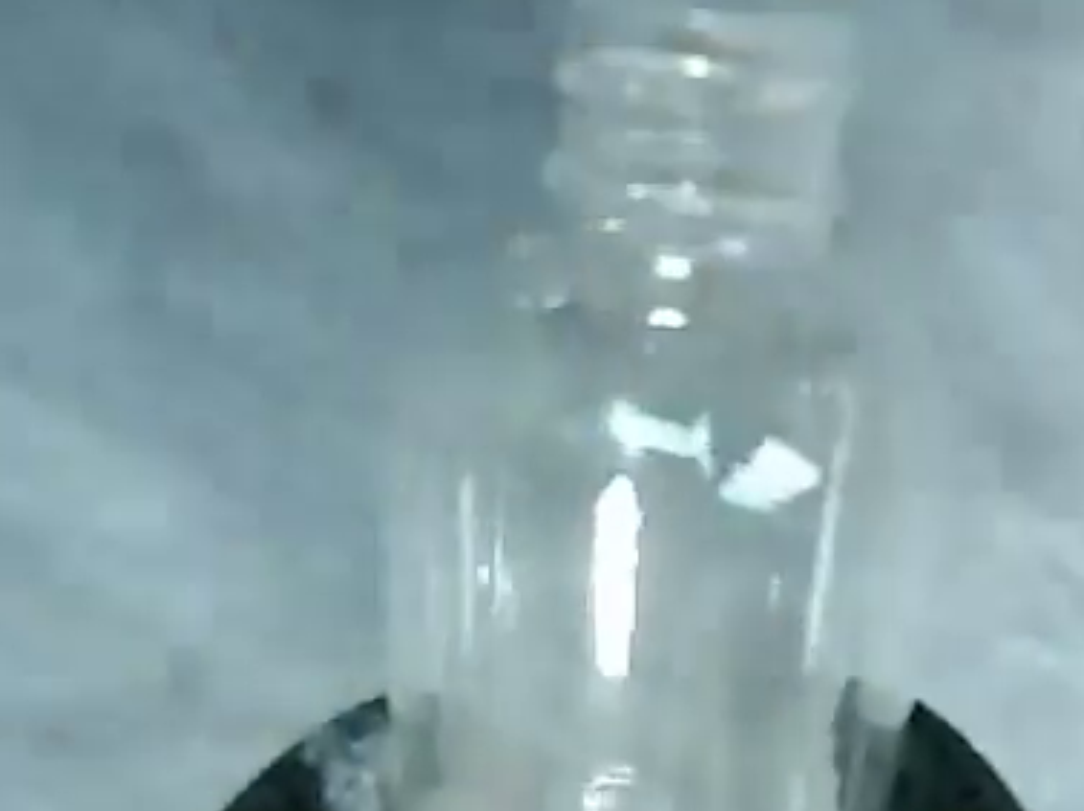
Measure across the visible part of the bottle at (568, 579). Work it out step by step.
True size ~ 4.4 cm
Opposite edges: (389, 567), (848, 598)
Size in the image = sqrt((848 - 389)**2 + (598 - 567)**2) = 460 px
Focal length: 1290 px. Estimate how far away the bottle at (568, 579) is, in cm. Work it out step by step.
Depth = focal length * true size / size in the image = 1290 * 4.4 / 460 = 12.3 cm
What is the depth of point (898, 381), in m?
0.112
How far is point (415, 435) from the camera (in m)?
0.119
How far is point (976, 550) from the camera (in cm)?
12.2
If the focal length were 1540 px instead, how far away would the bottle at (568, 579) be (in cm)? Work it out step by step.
Depth = focal length * true size / size in the image = 1540 * 4.4 / 460 = 14.7 cm
